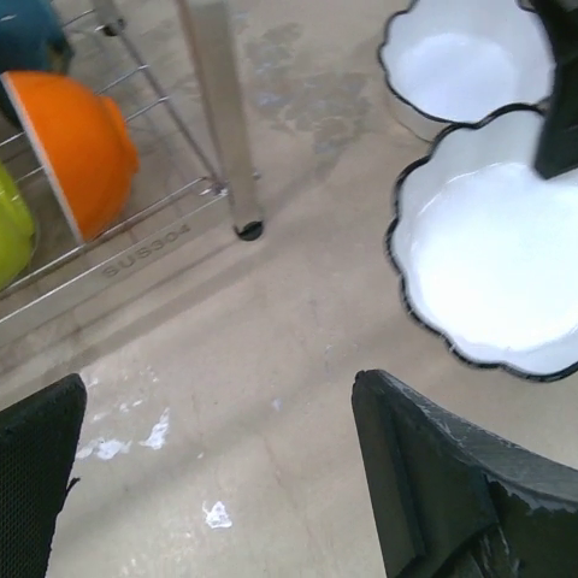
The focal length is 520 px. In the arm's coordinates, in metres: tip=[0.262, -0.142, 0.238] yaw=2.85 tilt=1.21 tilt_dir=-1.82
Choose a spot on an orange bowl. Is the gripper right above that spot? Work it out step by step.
Orange bowl: at (71, 119)
Where the gripper would land: (271, 451)
Offset right in the image ≈ -0.109 m
Offset up in the image ≈ 0.174 m
Image right, in the arm's axes = (cos(yaw), sin(yaw)) = (cos(2.85), sin(2.85)) = (-0.958, 0.287)
Image up, in the arm's axes = (-sin(yaw), cos(yaw)) = (-0.287, -0.958)
Move = offset right × image right + offset up × image up = -0.109 × (-0.958, 0.287) + 0.174 × (-0.287, -0.958) = (0.054, -0.198) m
Goal = tip + move = (0.262, -0.142) + (0.054, -0.198) = (0.316, -0.340) m
Distance to move = √(0.054² + (-0.198)²) = 0.205 m
Lined up (within 0.02 m)? 0.205 ≥ 0.02, so no
